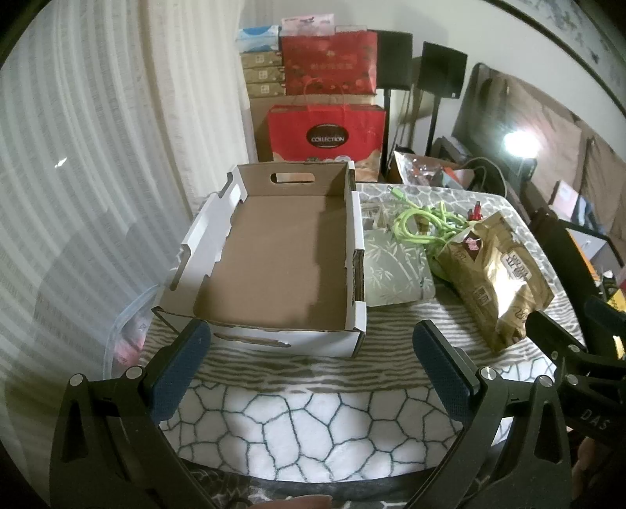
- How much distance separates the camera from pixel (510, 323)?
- approximately 15.7 cm
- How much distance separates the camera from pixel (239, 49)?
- approximately 50.0 cm
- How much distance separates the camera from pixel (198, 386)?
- approximately 18.4 cm
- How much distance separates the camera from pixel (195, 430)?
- approximately 15.3 cm
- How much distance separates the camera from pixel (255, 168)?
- approximately 34.1 cm
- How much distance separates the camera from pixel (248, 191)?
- approximately 37.2 cm
